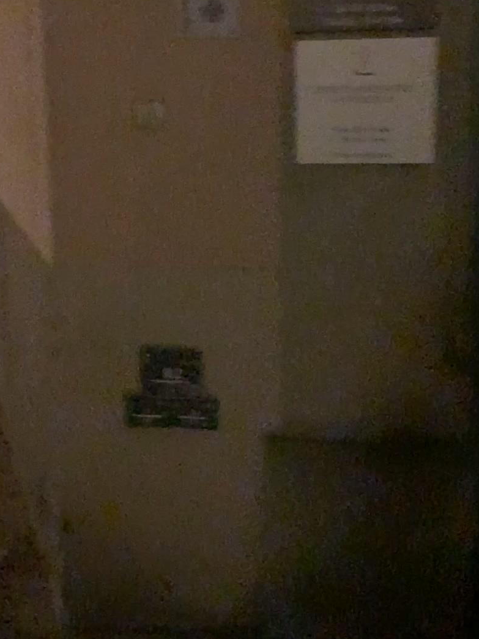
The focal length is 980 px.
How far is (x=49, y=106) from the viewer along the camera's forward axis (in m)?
2.22

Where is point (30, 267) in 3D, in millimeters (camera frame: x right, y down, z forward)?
(-501, -124, 2351)

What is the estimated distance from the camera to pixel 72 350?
7.85 ft

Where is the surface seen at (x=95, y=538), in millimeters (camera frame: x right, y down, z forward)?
(-358, 539, 2497)

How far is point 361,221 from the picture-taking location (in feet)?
7.21

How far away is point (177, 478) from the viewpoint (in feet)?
7.97

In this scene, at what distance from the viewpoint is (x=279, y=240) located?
7.33ft

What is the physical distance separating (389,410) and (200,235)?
59cm

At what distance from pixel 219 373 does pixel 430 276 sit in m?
0.54

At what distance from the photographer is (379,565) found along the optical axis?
236 centimetres

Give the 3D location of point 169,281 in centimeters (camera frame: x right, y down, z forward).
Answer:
(-17, -9, 230)

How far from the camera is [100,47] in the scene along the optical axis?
2.17 metres

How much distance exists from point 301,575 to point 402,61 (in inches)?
47.6

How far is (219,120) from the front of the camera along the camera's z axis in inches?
86.0

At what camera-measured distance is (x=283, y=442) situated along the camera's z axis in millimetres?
2324
